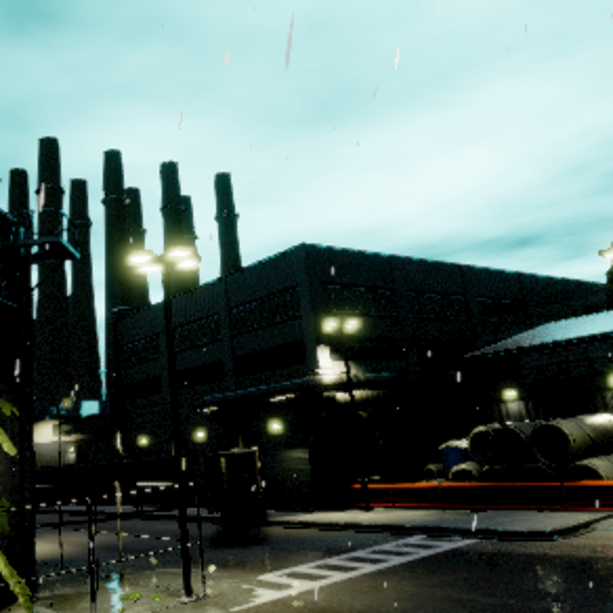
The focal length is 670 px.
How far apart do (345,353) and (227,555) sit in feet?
46.1

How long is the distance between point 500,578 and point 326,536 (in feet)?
37.3

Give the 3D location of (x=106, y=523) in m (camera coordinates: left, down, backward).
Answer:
(13.04, 13.74, -42.73)

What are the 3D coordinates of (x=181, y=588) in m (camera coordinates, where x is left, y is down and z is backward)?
(3.97, 8.52, -20.90)

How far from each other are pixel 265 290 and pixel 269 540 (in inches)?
670

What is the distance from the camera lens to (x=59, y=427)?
238 feet

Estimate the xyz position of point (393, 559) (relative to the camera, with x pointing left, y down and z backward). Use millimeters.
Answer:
(-2661, 8341, -23792)

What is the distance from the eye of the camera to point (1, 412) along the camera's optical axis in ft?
65.1

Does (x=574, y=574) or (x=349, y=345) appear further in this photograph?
(x=349, y=345)

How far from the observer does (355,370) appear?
41345 mm

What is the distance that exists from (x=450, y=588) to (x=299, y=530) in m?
14.6

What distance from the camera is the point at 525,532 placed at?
25.6 metres

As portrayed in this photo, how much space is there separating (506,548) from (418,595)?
6642 mm

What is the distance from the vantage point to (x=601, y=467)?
101 ft

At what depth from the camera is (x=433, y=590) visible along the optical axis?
19026 millimetres

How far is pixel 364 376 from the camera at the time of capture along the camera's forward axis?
39573mm

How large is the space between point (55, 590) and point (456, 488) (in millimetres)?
18939

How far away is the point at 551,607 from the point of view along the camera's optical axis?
16.7 metres

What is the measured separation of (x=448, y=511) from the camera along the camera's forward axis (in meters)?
34.2
